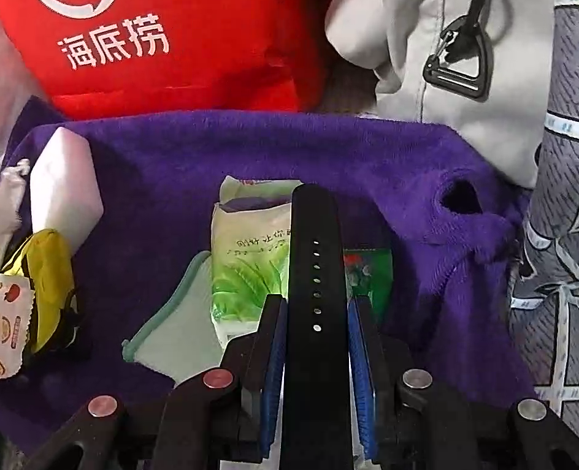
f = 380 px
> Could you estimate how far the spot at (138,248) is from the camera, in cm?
Somewhere near 21.7cm.
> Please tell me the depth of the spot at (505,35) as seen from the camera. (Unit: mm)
131mm from the camera.
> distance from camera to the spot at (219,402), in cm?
Close to 7.5cm.
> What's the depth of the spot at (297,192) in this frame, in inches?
6.4in from the camera.
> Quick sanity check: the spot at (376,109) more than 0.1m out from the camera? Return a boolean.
true
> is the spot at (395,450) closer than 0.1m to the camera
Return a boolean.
true
